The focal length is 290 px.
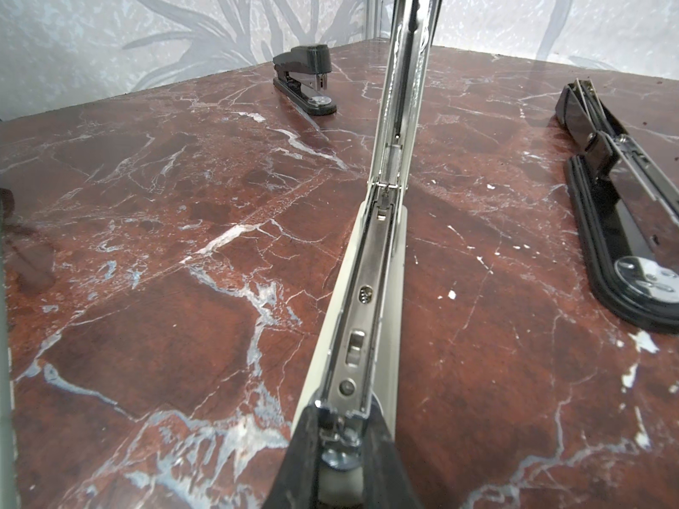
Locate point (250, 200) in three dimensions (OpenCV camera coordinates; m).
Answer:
(-0.068, -0.038, 0.219)

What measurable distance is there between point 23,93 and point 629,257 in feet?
2.219

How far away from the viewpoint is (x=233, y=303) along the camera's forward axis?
0.497ft

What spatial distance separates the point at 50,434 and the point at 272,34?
26.61 inches

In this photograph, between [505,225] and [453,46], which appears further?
[453,46]

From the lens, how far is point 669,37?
41.2cm

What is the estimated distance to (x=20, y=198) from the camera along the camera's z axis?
0.229 metres

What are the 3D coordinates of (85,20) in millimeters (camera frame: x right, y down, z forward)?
(-360, -313, 406)

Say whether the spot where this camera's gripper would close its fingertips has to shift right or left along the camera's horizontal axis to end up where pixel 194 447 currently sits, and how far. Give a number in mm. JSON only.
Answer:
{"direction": "left", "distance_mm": 52}

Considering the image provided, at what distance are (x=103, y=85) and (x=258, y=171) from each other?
0.402m

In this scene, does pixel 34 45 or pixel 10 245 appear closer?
pixel 10 245

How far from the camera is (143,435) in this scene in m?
0.109

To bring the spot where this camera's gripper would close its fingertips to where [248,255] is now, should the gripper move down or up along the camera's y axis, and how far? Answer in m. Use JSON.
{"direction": "up", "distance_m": 0.050}

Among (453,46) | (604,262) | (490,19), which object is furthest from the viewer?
(453,46)

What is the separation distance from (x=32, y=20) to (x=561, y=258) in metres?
0.642

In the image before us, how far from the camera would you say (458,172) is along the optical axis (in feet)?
0.792

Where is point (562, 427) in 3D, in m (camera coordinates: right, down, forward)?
(0.084, 0.061, 0.108)

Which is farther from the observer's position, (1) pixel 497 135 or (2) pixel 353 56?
(2) pixel 353 56

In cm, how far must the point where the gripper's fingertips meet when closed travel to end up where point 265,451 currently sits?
3.2

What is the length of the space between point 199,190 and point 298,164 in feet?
0.280

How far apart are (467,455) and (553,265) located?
0.383 feet

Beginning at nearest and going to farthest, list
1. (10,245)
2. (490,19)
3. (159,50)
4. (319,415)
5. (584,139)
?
(319,415) < (10,245) < (584,139) < (159,50) < (490,19)

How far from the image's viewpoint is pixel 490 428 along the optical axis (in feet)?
0.356

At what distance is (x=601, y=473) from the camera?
0.098 metres

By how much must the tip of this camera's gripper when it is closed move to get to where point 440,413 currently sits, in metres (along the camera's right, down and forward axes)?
(0.041, 0.007, 0.018)

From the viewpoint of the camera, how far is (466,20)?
57.8cm

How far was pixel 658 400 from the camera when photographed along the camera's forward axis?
0.114 m
